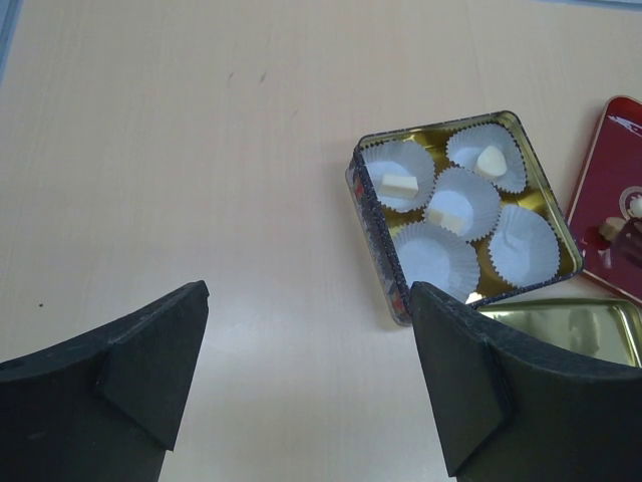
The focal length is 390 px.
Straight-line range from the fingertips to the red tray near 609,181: 44 cm.
